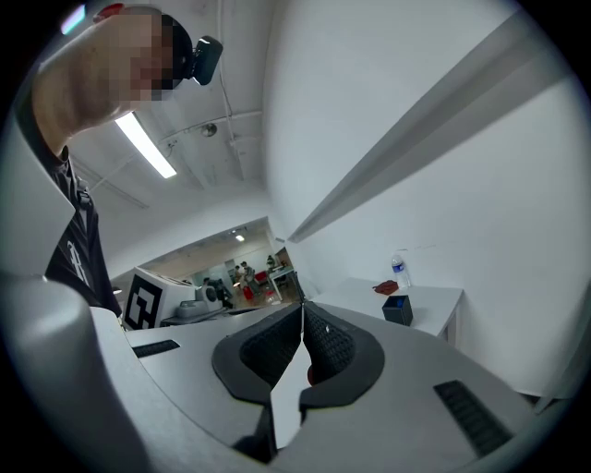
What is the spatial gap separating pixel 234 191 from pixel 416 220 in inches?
106.25

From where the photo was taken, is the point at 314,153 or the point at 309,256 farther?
the point at 309,256

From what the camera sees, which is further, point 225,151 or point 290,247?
point 290,247

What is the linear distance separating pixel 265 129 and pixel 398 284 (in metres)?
1.921

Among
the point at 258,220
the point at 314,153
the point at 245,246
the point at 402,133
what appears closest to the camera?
the point at 402,133

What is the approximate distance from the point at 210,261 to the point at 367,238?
14.235 ft

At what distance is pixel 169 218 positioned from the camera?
2036 millimetres

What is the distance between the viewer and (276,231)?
246.0 centimetres

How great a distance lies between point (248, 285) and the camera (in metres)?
3.815

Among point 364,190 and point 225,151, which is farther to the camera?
point 225,151

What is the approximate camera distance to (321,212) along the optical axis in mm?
1217

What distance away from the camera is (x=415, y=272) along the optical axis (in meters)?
0.561

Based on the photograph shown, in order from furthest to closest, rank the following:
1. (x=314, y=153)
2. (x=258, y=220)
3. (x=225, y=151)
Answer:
(x=258, y=220), (x=225, y=151), (x=314, y=153)

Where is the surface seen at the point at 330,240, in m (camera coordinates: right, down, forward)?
(0.294, 0.063, 1.283)

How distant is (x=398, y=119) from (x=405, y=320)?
648 millimetres

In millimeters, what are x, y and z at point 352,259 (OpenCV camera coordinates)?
(421, 198, 1048)

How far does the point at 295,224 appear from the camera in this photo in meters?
1.616

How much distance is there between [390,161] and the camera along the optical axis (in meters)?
0.493

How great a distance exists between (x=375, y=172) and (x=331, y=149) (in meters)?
0.234

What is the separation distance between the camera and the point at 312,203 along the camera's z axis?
3.353ft

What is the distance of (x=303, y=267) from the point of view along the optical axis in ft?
8.048

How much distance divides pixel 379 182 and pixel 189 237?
2.716m

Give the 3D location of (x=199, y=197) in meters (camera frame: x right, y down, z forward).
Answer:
(-1.859, -0.685, 2.257)
